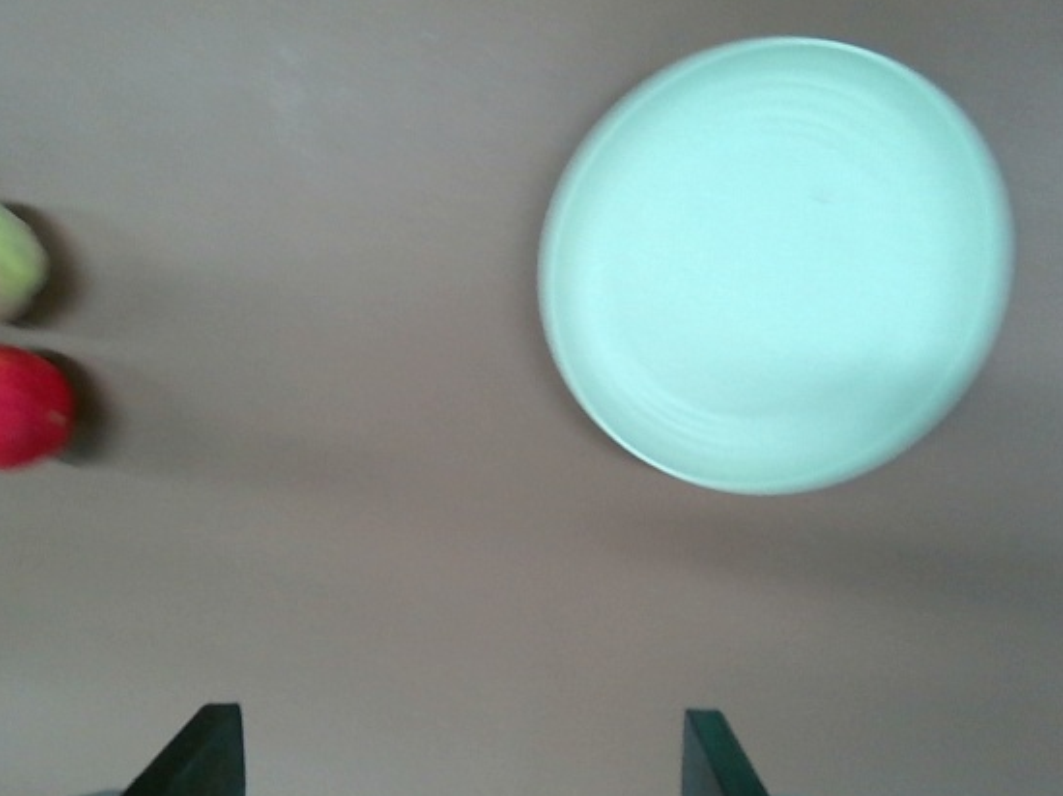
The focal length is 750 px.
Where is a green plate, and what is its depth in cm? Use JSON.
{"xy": [777, 263], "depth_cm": 39.5}
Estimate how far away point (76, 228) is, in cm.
45.8
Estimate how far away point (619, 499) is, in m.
0.454
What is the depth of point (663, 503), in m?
0.450
